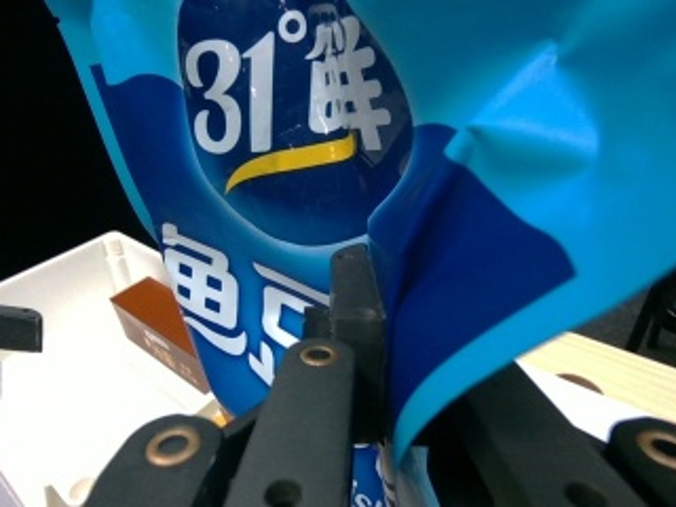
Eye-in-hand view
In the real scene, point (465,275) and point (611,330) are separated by 152.3 centimeters, point to point.
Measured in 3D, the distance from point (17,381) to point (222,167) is 44.8 centimeters.
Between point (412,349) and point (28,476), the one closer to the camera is point (412,349).
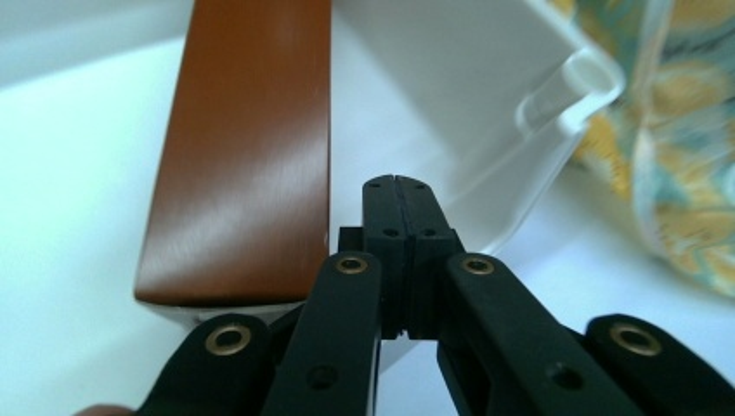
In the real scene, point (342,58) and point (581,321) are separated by 17.7 centimeters, point to point.
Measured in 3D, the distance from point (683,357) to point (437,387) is 10.5 centimeters.
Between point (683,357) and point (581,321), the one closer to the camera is point (683,357).
